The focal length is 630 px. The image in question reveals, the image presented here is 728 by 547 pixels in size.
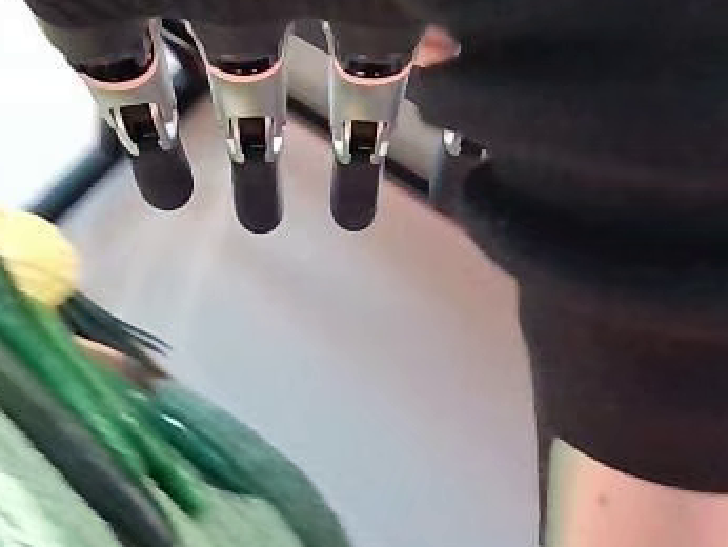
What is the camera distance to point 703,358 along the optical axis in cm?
6.6

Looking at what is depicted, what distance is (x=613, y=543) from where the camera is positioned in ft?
0.26

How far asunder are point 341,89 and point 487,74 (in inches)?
4.22

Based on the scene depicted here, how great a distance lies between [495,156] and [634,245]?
16 millimetres

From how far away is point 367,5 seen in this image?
81 mm

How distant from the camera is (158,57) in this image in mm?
140

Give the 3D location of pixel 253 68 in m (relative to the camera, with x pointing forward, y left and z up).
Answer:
(0.166, 0.028, 0.050)

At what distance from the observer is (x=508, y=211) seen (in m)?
0.07

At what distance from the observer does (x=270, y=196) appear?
0.671 ft

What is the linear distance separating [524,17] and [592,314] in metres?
0.03

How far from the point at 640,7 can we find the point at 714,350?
0.03 metres

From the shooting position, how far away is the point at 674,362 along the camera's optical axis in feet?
0.22

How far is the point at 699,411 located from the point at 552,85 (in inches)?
1.50

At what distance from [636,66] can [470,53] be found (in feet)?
0.05

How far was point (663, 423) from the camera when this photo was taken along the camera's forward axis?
0.07 meters

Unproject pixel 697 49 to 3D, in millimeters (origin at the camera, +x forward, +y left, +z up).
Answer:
(52, -24, 16)

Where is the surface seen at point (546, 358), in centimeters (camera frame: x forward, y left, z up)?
(7.7, -2.2, -1.0)

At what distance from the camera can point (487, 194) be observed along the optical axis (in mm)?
73
